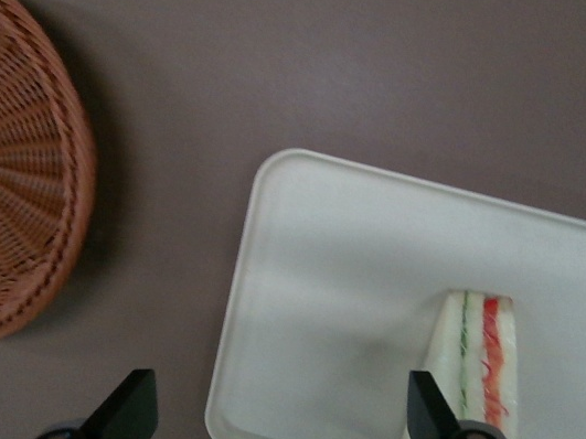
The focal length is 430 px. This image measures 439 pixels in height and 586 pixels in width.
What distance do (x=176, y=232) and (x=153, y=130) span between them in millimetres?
82

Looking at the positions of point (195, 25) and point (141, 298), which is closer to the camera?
point (195, 25)

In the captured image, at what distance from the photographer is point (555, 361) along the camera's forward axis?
12.31 inches

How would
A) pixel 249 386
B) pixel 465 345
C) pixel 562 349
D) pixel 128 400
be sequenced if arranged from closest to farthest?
pixel 128 400
pixel 465 345
pixel 562 349
pixel 249 386

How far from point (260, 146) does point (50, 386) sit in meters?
0.293

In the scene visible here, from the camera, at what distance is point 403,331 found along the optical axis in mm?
331

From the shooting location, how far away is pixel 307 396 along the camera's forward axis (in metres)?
0.352

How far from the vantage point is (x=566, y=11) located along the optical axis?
11.24 inches

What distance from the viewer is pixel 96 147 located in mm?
354

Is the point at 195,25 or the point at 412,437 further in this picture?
the point at 195,25

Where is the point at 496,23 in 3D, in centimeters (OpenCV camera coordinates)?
(14.1, -13.6, 29.4)

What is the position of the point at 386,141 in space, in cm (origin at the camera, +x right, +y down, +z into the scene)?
(7.0, -5.8, 31.7)

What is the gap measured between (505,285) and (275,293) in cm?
17.9

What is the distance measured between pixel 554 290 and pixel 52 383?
0.434m

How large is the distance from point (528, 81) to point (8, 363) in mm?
493

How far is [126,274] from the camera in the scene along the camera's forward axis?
366mm

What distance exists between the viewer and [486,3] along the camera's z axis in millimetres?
294

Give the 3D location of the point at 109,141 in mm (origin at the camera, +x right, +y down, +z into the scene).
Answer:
(-146, -62, 352)

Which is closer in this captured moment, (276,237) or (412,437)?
(412,437)

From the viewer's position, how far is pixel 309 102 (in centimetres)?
32.3

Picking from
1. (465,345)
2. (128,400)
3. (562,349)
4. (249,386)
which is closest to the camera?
(128,400)

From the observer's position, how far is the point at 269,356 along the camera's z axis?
0.353 meters

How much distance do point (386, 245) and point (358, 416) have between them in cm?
14.7
